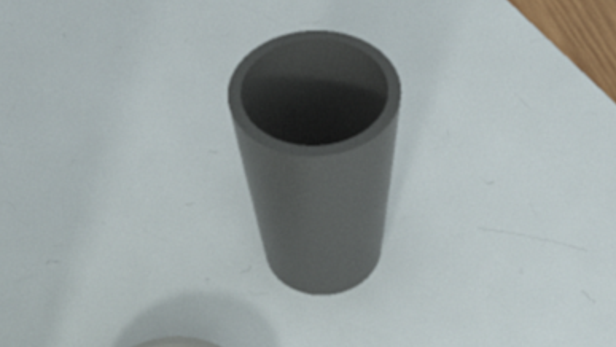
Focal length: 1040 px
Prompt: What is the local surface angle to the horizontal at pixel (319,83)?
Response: 87 deg

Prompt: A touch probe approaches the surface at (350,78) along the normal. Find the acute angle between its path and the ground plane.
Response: 3 deg

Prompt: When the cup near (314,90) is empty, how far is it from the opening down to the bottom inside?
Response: 7.3 cm

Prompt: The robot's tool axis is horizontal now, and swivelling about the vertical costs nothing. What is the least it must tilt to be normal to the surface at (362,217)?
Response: 4 deg

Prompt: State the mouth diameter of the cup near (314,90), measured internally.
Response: 4.1 cm

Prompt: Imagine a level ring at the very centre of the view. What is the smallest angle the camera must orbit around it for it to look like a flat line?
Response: 51 deg

